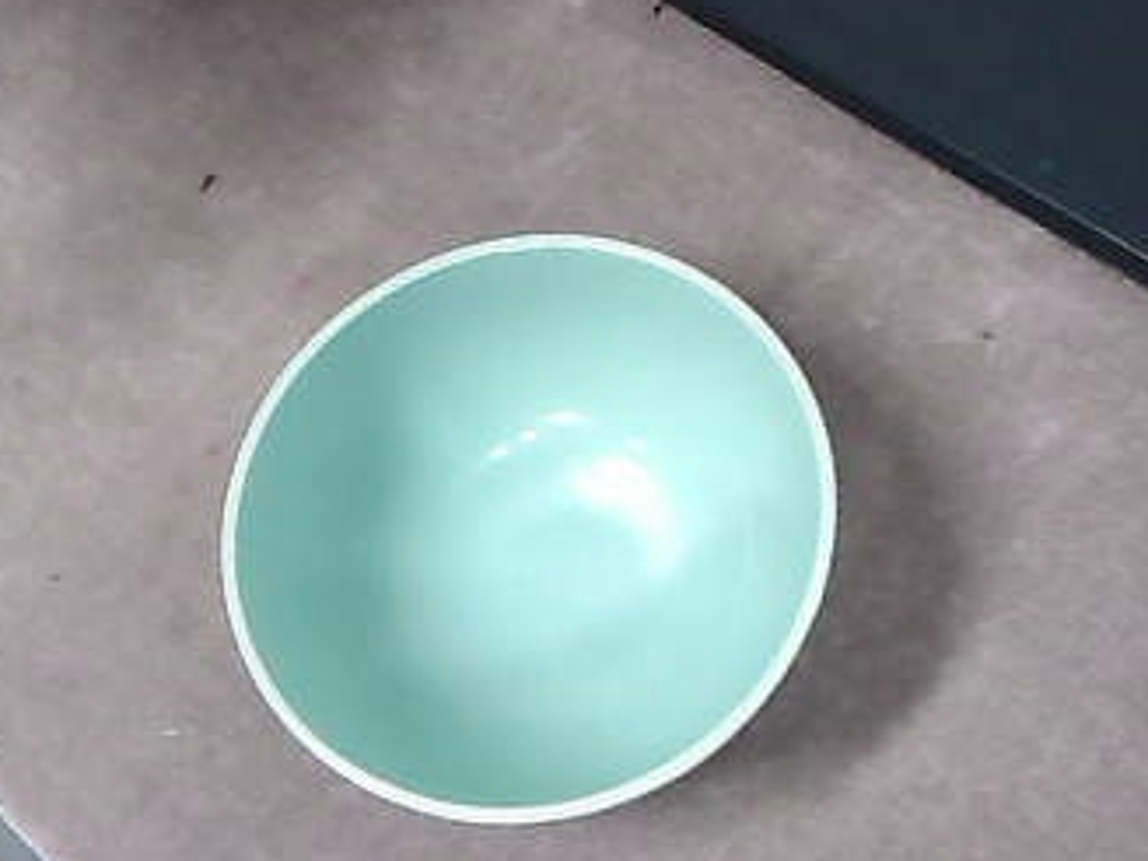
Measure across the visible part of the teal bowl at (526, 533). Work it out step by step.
Actual size ≈ 11.7 cm
Edges: (225, 528), (831, 528)
Size in pixels = 831 - 225 = 606 px
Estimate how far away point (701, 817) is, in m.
0.333
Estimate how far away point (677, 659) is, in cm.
33.0
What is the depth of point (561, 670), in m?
0.344
